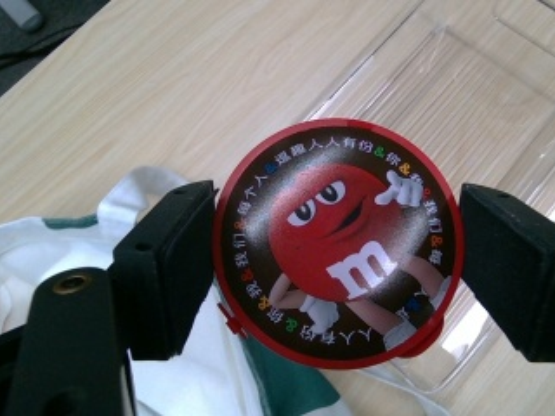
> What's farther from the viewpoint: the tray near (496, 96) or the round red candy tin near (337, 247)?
the tray
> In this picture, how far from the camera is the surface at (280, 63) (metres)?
0.337 metres
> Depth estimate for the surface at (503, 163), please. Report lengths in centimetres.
28.9 centimetres
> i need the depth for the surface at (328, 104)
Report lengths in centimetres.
32.2 centimetres
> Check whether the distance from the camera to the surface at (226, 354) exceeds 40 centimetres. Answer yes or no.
no
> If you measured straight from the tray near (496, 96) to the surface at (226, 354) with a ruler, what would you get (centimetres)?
29.4 centimetres
